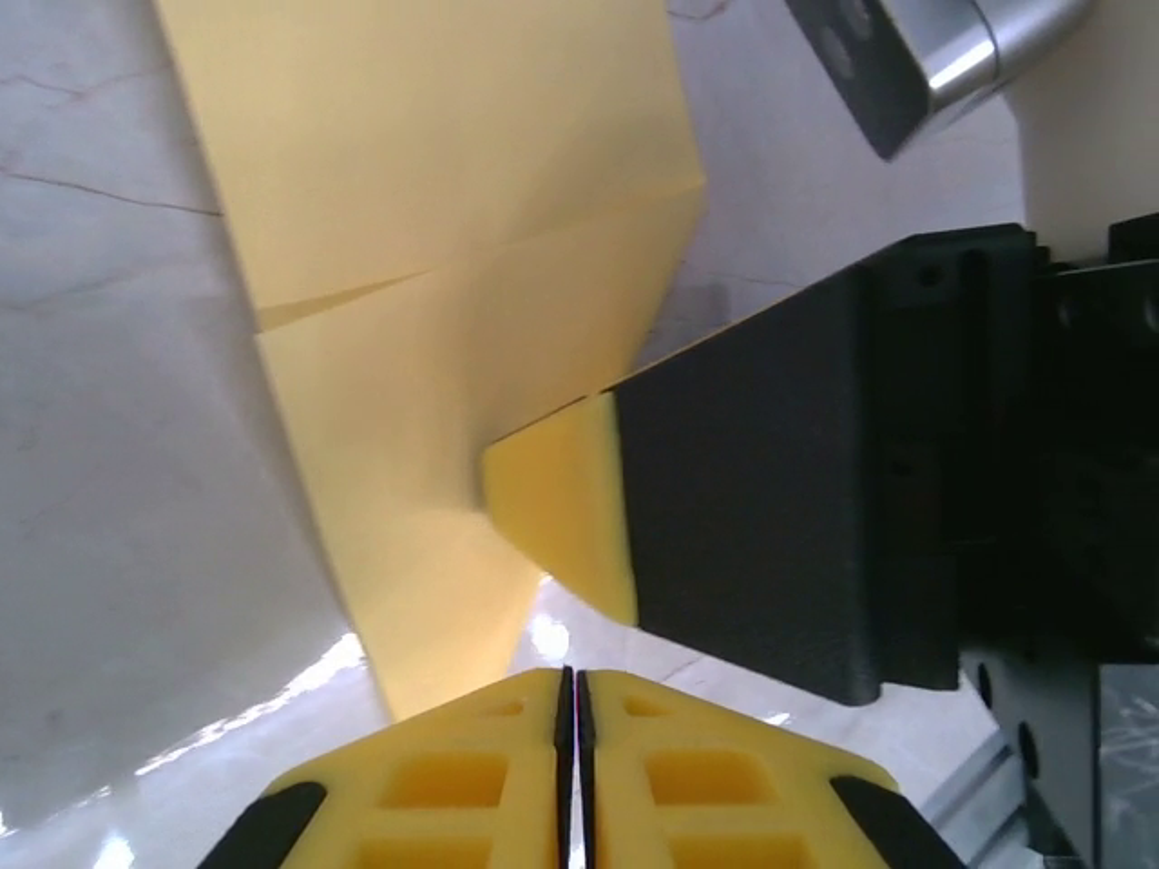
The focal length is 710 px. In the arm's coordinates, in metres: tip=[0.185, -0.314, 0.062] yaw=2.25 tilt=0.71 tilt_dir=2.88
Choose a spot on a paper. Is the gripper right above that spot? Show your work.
Paper: pixel (460, 181)
Where the gripper would land: (432, 618)
Gap right in the picture: about 0.006 m
Gap up in the picture: about 0.079 m
Picture right, in the arm's axes = (cos(yaw), sin(yaw)) = (cos(2.25), sin(2.25)) = (-0.628, 0.778)
Picture up, in the arm's axes = (-sin(yaw), cos(yaw)) = (-0.778, -0.628)
Move = gap right * picture right + gap up * picture up = 0.006 * (-0.628, 0.778) + 0.079 * (-0.778, -0.628) = (-0.065, -0.045) m
Target = tip + move = (0.185, -0.314) + (-0.065, -0.045) = (0.120, -0.359) m
Length of the move = sqrt((-0.065)^2 + (-0.045)^2) = 0.079 m
Lined up (within 0.02 m)? 0.079 >= 0.02, so no
